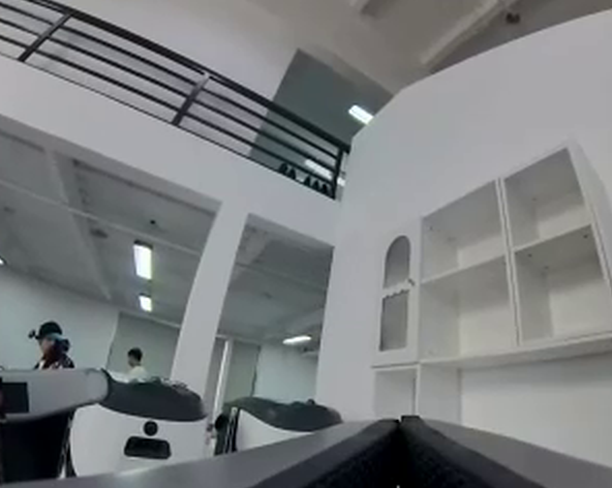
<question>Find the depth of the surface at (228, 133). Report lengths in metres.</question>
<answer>The camera is 2.819 metres from the surface at (228, 133).</answer>
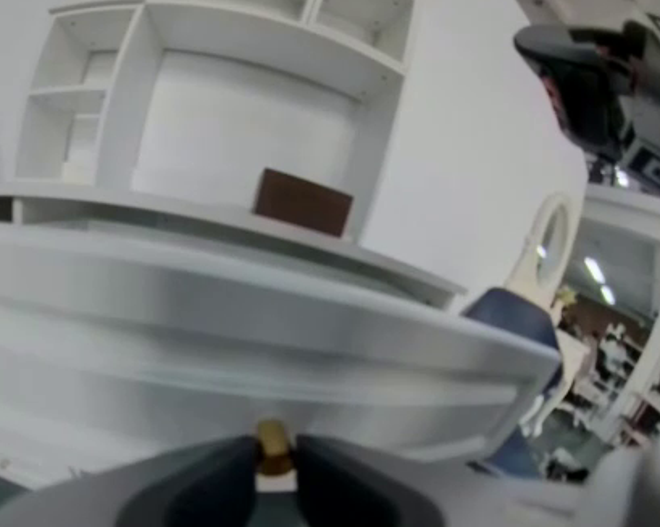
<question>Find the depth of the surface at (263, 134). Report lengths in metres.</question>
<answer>The camera is 0.747 metres from the surface at (263, 134).</answer>
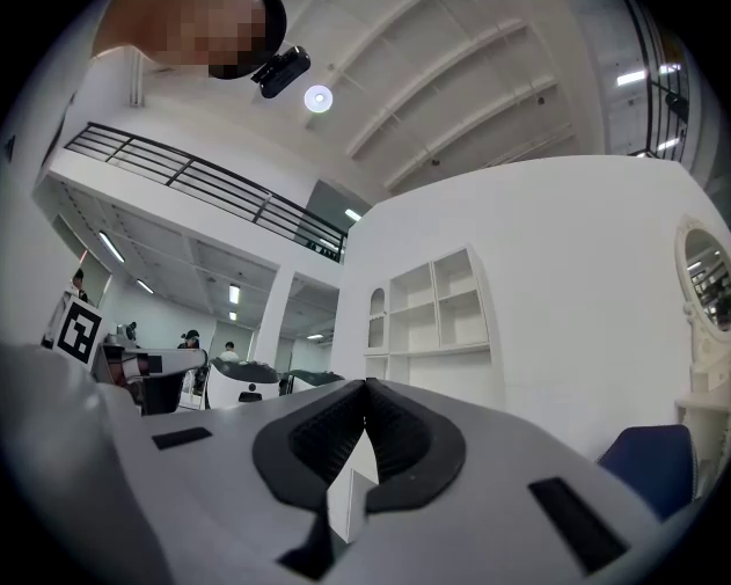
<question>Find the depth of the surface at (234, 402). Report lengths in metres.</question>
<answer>The camera is 0.881 metres from the surface at (234, 402).</answer>
